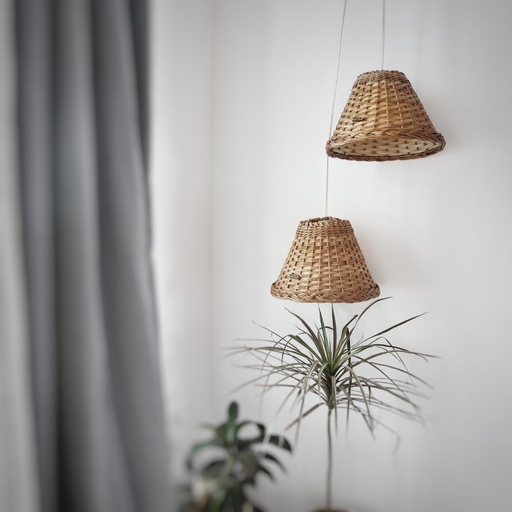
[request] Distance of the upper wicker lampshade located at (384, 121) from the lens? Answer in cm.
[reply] I'd estimate 137.2 cm.
